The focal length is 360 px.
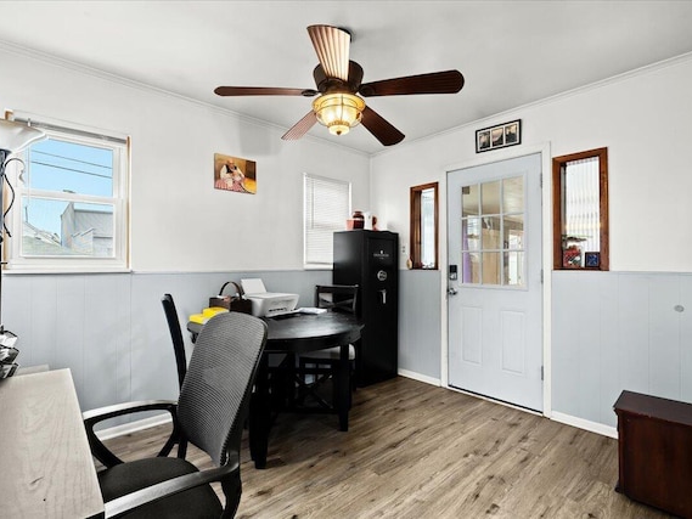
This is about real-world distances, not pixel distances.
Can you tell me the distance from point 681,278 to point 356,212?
2.62m

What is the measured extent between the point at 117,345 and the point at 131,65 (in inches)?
76.8

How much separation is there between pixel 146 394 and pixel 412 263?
9.02 ft

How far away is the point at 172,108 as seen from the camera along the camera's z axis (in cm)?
283

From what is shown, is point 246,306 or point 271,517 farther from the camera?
point 246,306

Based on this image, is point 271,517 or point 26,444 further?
point 271,517

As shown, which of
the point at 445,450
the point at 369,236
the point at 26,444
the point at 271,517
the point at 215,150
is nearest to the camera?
the point at 26,444

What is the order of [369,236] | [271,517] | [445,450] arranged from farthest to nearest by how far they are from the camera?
[369,236] → [445,450] → [271,517]

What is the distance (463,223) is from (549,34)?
66.8 inches

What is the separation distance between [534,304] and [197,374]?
2.74 meters

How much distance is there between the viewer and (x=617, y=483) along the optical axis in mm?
2057

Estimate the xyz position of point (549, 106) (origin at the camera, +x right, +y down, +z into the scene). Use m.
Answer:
(1.64, -1.24, 2.97)

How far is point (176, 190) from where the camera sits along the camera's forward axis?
2840mm

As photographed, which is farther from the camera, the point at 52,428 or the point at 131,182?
the point at 131,182

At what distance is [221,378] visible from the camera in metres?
1.17

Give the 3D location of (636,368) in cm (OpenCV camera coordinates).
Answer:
(199, 75, 254)

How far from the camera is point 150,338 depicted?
270 cm

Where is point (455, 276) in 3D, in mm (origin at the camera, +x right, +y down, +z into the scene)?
(1070, 166, 3582)

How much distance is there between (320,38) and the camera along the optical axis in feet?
5.19

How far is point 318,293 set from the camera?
138 inches

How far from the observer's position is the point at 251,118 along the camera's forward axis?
3288 millimetres

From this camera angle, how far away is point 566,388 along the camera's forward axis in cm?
286

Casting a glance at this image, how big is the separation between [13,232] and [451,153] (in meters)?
3.54
